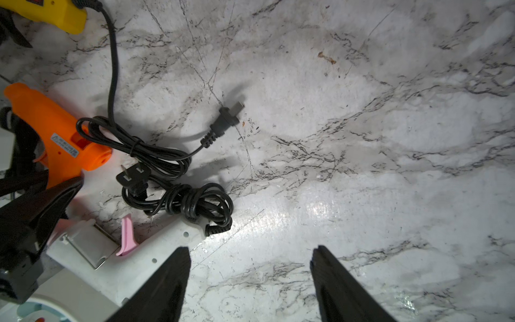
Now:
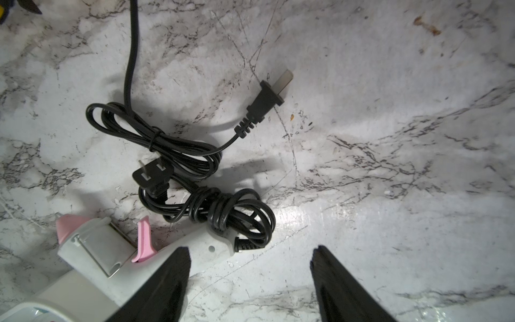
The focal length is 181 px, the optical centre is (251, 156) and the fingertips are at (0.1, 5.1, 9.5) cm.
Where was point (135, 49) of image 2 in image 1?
[115, 75]
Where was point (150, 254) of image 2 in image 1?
[132, 247]
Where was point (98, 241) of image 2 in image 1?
[85, 239]
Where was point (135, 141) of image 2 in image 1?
[118, 148]
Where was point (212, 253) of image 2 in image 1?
[186, 238]
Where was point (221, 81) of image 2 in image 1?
[187, 99]
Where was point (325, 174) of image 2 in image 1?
[273, 166]
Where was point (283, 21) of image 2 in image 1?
[230, 54]
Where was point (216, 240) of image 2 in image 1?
[189, 226]
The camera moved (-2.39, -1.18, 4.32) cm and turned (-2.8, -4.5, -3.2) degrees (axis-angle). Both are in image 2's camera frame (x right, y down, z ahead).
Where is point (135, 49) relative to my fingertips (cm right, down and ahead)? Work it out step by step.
In image 1: (115, 75)
Lens distortion: small
Without the rotation = (115, 75) rotated by (2.8, 4.5, 3.2) degrees = (138, 62)
Disparity in y = 62 − 49 = 13 px
Pixels from centre = 62 − 156 = -94 px
Depth = (focal length × move down − pixels from centre × move ahead) ÷ disparity = (181 × (-1.18) − (-94) × 4.32) ÷ 13 = (-213.58 − (-406.08)) ÷ 13 = 192.5 ÷ 13 = 14.8 cm
Right of the camera ≈ -9.5 cm
Down from the camera ≈ -8.2 cm
Offset = (right, down, depth) − fingertips = (-9.5, -8.2, 14.8) − (0.1, 5.1, 9.5) = (-9.6, -13.3, 5.3) cm
Between the fingers? no
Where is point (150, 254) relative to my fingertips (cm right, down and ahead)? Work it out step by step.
In image 1: (132, 247)
Lens distortion: small
Without the rotation = (132, 247) rotated by (2.8, 4.5, 3.2) degrees = (149, 226)
Disparity in y = 226 − 254 = -28 px
Pixels from centre = 226 − 156 = 70 px
Depth = (focal length × move down − pixels from centre × move ahead) ÷ disparity = (181 × (-1.18) − 70 × 4.32) ÷ (-28) = (-213.58 − 302.4) ÷ (-28) = -515.98 ÷ (-28) = 18.4 cm
Right of the camera ≈ -10.3 cm
Down from the camera ≈ 9.3 cm
Offset = (right, down, depth) − fingertips = (-10.3, 9.3, 18.4) − (0.1, 5.1, 9.5) = (-10.4, 4.2, 8.9) cm
Between the fingers? no
